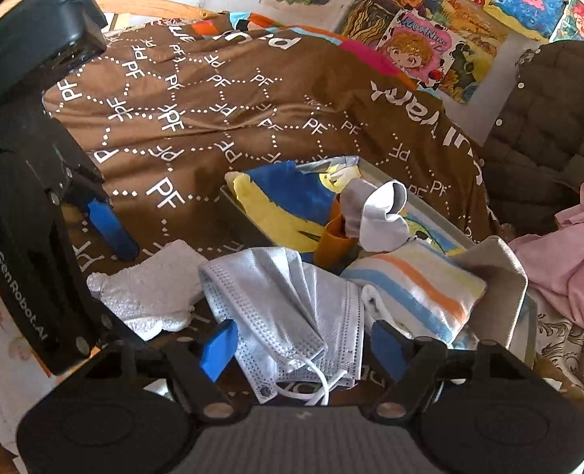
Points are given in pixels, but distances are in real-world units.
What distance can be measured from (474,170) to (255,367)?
20.61 inches

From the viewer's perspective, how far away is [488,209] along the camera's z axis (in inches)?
18.37

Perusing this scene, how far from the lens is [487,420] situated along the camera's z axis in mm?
42

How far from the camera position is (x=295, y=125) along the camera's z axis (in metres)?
0.447

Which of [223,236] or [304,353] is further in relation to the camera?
[223,236]

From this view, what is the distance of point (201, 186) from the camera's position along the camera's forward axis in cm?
30.0

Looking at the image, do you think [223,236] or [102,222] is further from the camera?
[223,236]

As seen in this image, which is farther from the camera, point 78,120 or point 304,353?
point 78,120

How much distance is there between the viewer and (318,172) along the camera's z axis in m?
0.393

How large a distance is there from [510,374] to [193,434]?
0.275ft

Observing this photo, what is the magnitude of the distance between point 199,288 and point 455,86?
3.478 feet

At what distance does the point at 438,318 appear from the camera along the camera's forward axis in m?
0.182

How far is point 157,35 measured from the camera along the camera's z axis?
0.495 metres

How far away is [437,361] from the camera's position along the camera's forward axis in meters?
0.071

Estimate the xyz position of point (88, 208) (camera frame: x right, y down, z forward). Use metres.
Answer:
(-0.145, -0.022, 0.173)

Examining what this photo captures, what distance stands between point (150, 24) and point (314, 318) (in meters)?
0.765

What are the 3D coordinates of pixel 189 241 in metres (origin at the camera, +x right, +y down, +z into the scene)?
(-0.091, 0.003, 0.254)
